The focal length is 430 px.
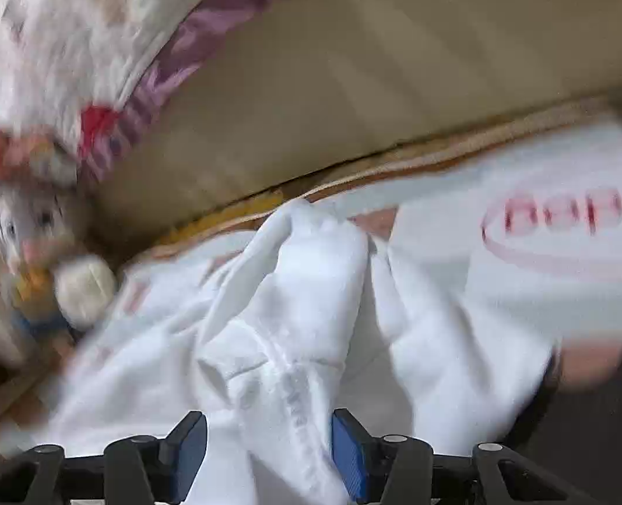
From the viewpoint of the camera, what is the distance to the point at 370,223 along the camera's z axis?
353 mm

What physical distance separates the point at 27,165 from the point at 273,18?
51.3cm

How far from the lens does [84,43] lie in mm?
407

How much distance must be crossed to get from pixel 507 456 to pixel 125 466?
8.3 cm

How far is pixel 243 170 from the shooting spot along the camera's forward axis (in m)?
0.53

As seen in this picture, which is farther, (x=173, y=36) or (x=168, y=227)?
(x=168, y=227)

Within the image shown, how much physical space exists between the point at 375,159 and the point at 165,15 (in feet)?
0.78

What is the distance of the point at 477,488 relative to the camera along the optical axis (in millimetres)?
73

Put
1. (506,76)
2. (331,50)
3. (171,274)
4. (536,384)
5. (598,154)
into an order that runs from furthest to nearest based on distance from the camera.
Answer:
(171,274) → (331,50) → (506,76) → (598,154) → (536,384)

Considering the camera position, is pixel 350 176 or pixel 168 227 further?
pixel 168 227

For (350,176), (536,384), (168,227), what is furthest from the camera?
(168,227)

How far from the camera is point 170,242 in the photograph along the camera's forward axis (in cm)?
70.6

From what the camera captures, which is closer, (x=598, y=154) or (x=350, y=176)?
(x=598, y=154)

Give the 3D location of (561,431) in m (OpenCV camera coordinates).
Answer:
(0.108, 0.070, 0.151)

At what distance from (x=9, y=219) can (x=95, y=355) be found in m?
0.31

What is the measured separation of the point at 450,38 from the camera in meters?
0.29

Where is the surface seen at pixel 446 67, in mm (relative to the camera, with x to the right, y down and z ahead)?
(107, -147, 309)

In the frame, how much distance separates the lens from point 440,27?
0.28m

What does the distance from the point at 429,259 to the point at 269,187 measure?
301 millimetres

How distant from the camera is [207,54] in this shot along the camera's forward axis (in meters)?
0.36

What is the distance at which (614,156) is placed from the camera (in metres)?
0.22

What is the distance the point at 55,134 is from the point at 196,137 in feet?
0.91

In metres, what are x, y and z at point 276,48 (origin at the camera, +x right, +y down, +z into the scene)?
(-0.026, -0.183, 0.358)
